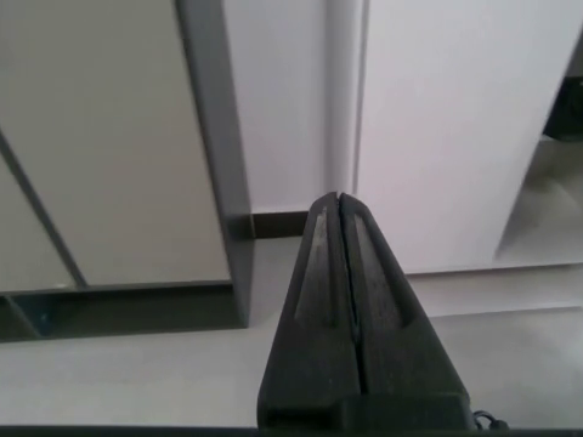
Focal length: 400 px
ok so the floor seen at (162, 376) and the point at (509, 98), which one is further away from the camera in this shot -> The floor seen at (162, 376).
